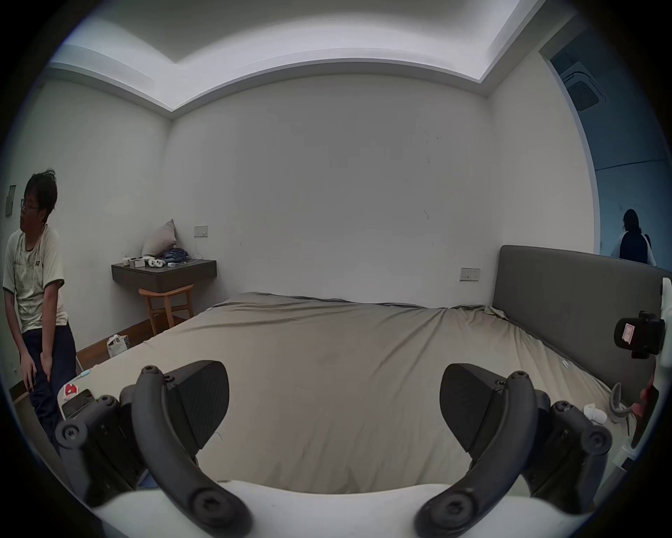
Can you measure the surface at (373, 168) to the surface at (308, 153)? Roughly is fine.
0.48 m
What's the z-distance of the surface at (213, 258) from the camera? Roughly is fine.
1.49 m
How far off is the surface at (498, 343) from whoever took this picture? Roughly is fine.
0.74 m
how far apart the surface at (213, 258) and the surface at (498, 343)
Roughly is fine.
2.06 m
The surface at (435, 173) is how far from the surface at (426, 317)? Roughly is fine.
0.99 m
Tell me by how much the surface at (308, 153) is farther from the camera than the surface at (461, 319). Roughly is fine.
0.19 m
